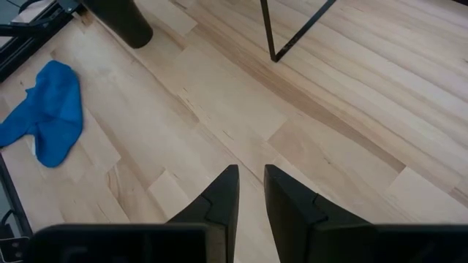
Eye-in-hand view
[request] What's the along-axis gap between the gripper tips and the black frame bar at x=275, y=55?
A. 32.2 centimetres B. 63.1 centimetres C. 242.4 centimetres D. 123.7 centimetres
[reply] A
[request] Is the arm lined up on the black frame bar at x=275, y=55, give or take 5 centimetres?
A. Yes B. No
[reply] B
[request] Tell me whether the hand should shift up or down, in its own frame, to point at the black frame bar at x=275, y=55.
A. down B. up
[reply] B
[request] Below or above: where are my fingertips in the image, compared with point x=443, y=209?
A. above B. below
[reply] A
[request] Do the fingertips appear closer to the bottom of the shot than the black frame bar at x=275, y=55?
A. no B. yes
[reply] B
